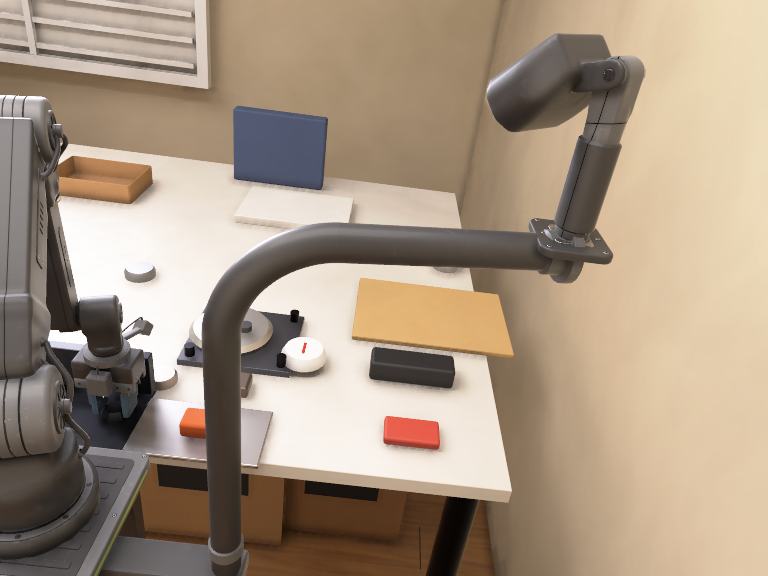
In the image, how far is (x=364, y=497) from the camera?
1.624 m

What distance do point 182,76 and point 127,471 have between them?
242.2 cm

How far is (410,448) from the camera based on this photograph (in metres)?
1.034

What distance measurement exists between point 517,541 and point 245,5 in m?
2.471

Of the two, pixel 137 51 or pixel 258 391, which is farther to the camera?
pixel 137 51

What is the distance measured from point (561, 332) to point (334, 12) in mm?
2006

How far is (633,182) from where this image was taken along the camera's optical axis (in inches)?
42.49

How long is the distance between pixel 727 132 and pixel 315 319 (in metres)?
0.870

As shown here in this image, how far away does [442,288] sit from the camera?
150.6 centimetres

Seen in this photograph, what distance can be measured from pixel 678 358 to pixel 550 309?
0.611 metres

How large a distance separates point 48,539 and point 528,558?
3.675 ft

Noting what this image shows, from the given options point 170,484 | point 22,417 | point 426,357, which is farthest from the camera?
point 170,484

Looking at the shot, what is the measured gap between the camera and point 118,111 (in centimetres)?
295.5

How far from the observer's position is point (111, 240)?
1.537m

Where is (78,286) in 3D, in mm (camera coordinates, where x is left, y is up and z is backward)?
(693, 3, -1338)

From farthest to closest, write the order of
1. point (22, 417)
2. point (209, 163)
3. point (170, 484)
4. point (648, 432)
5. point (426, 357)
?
1. point (209, 163)
2. point (170, 484)
3. point (426, 357)
4. point (648, 432)
5. point (22, 417)

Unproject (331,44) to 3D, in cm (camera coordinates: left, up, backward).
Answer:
(24.6, 114.1, -276.3)

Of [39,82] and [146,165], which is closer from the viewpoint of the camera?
[146,165]

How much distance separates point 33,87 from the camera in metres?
2.910

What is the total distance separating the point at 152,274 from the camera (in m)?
1.395

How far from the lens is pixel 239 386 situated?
518 mm

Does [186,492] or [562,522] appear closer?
[562,522]

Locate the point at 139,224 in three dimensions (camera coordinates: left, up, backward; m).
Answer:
(0.677, 0.176, -1.633)
